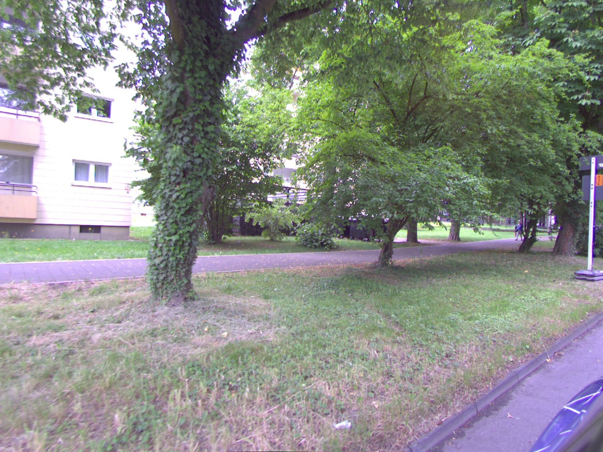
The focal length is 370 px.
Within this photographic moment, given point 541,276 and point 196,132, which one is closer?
point 196,132

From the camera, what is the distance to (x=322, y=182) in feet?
24.1

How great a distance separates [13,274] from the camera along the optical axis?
6.45 meters

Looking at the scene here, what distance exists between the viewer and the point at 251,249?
12717 millimetres

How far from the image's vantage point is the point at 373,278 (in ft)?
26.4

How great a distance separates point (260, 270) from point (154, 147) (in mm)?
4876

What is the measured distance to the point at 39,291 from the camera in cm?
554

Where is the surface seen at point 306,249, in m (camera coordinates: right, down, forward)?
(0.19, 0.86, 14.40)

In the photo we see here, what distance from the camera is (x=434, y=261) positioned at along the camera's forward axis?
38.8 feet

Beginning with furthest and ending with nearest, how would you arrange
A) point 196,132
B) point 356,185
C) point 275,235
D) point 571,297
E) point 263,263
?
point 275,235 > point 263,263 > point 571,297 > point 356,185 > point 196,132

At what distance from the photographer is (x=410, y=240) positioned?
2123 cm

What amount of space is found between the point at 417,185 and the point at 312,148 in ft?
7.29

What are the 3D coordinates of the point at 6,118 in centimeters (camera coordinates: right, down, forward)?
(-1044, -365, 1250)

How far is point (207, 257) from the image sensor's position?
10.2 meters

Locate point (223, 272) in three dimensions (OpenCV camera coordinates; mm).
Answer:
(-1655, 946, 7843)

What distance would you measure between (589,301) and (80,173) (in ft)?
54.7

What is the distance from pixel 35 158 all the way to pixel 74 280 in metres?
10.1

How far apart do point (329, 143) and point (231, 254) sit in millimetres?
6079

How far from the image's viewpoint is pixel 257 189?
668 inches

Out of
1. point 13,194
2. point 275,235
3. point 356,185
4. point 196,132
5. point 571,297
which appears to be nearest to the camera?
point 196,132

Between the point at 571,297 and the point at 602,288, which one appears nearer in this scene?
the point at 571,297

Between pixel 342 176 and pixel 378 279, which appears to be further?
pixel 378 279

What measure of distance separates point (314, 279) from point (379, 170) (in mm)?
2425
